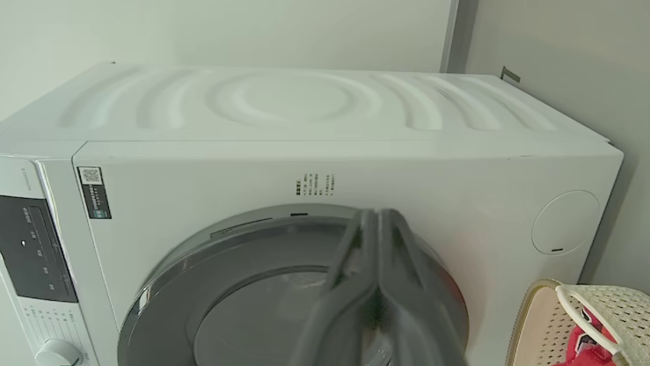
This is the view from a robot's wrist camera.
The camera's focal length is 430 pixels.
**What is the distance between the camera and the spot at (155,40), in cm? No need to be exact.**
87 cm

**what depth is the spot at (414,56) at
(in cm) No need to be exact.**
93 cm

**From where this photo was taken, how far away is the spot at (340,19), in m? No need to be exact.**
0.87 m

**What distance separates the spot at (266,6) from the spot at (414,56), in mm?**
324 mm

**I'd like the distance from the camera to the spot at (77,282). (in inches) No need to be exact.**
17 in

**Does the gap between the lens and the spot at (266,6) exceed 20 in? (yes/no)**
yes

